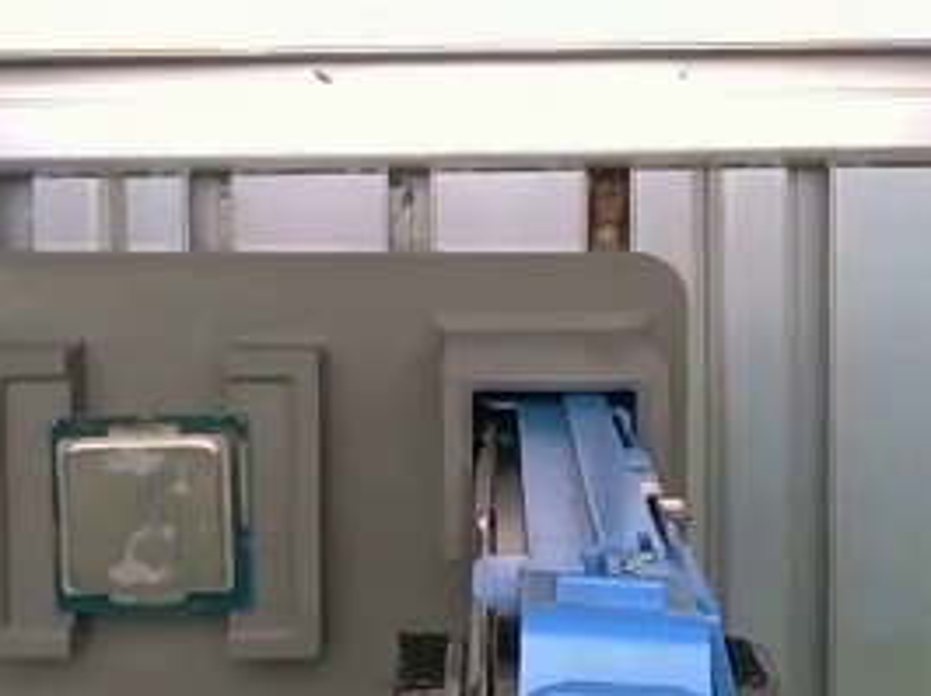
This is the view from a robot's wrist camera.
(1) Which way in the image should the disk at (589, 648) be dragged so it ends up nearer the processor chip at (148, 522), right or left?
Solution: left
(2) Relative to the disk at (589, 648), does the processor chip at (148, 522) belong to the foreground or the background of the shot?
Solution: the background
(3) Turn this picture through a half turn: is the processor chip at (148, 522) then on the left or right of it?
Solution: right
